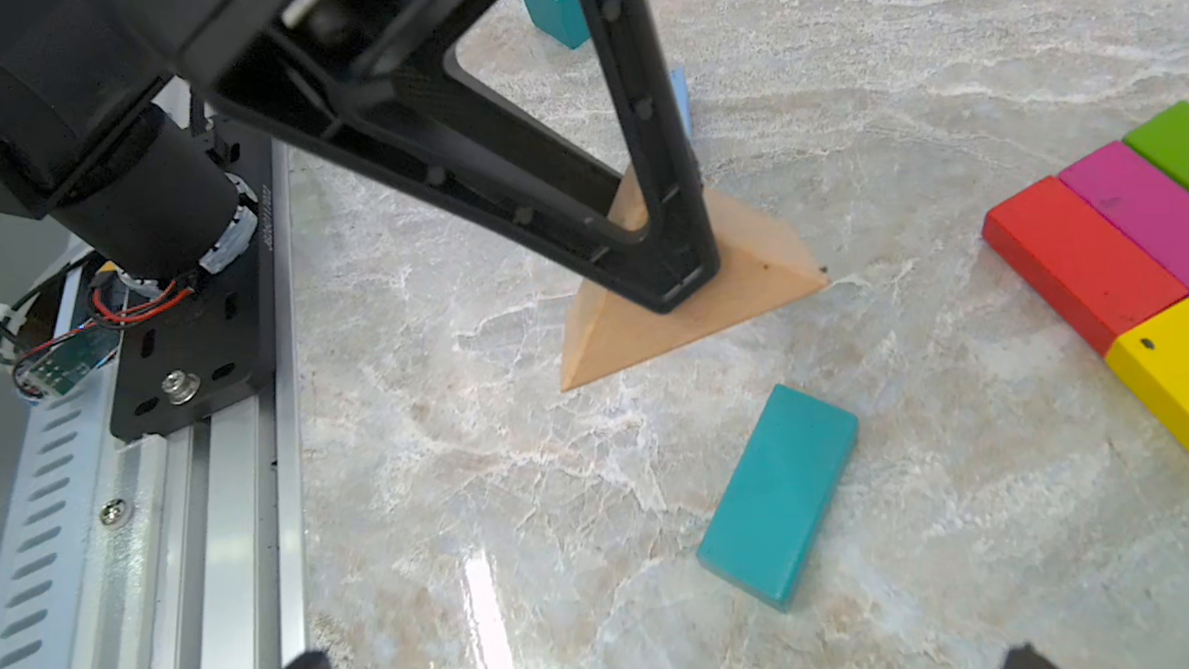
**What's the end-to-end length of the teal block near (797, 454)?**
Roughly 6.0 centimeters.

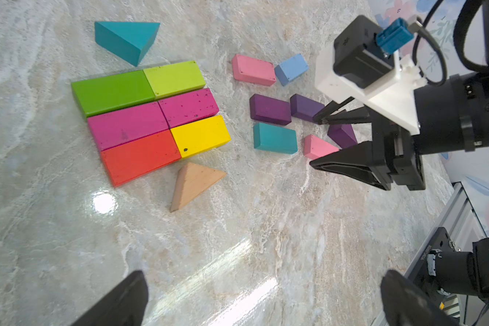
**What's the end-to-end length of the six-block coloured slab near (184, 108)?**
Roughly 5.7 centimeters.

